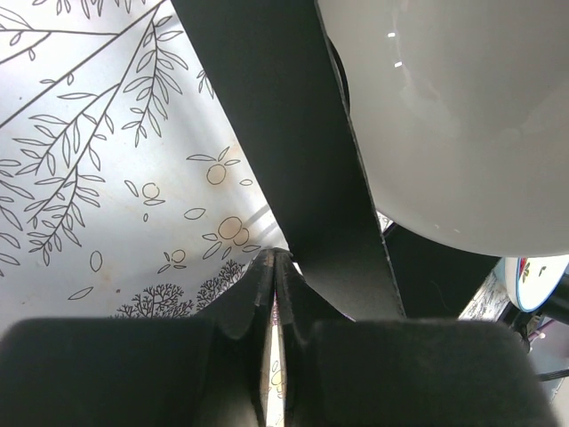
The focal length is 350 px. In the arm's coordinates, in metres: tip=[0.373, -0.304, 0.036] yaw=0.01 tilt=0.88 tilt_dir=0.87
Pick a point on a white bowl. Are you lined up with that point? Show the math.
White bowl: pixel (418, 89)
Where the gripper would land if it went straight down: (274, 258)
Offset right in the picture ≈ 0.053 m
Offset up in the picture ≈ 0.070 m
Picture right, in the arm's axes = (cos(yaw), sin(yaw)) = (cos(0.01), sin(0.01)) = (1.000, 0.010)
Picture up, in the arm's axes = (-sin(yaw), cos(yaw)) = (-0.010, 1.000)
Move = offset right * picture right + offset up * picture up = 0.053 * (1.000, 0.010) + 0.070 * (-0.010, 1.000) = (0.052, 0.071) m
New position = tip + move = (0.373, -0.304) + (0.052, 0.071) = (0.425, -0.233) m
Distance to move = sqrt(0.052^2 + 0.071^2) = 0.088 m
Lined up (within 0.02 m)? 0.088 >= 0.02, so no
